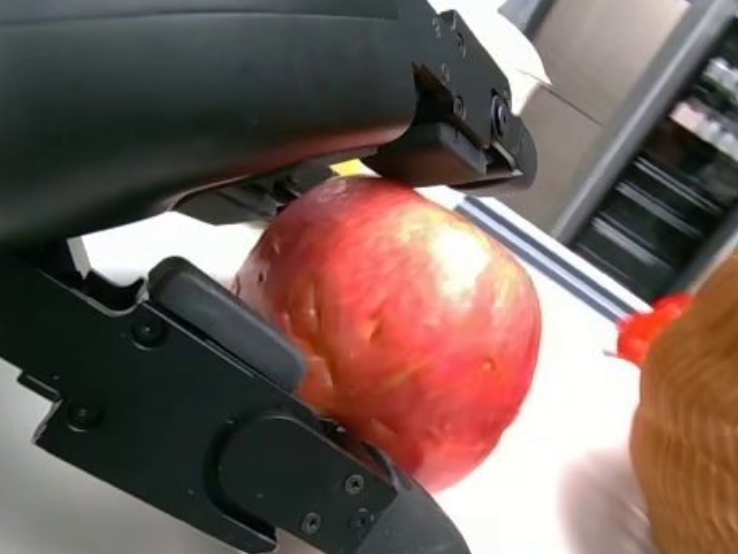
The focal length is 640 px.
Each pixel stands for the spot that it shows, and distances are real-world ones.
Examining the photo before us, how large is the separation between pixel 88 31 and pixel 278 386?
53 mm

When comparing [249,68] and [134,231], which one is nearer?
[249,68]

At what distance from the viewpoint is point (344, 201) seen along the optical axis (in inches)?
5.52

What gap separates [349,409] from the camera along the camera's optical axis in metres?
0.124

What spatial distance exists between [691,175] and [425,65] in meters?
3.638

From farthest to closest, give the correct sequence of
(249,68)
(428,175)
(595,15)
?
(595,15) → (428,175) → (249,68)

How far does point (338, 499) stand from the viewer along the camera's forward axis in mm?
101

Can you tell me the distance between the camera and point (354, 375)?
12.2 centimetres

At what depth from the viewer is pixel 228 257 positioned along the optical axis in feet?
0.805

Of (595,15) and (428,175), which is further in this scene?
(595,15)

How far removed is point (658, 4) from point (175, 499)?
369.4 centimetres

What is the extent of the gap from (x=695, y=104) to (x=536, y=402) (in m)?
3.503

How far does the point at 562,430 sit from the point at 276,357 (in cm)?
19.0

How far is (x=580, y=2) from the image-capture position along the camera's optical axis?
3.301m

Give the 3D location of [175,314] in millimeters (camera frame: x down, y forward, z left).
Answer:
(5, 92, 27)

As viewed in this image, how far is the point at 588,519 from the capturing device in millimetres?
212

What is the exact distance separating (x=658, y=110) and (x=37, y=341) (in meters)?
3.672

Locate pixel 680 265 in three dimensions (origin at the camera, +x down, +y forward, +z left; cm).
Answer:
(-6.2, 338.0, -169.1)

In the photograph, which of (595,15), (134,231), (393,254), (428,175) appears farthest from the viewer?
(595,15)

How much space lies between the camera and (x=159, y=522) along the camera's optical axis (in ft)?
0.440

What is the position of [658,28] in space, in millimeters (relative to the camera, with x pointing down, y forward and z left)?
(-1255, 3190, -1458)

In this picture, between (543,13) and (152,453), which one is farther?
(543,13)

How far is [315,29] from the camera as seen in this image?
0.086m
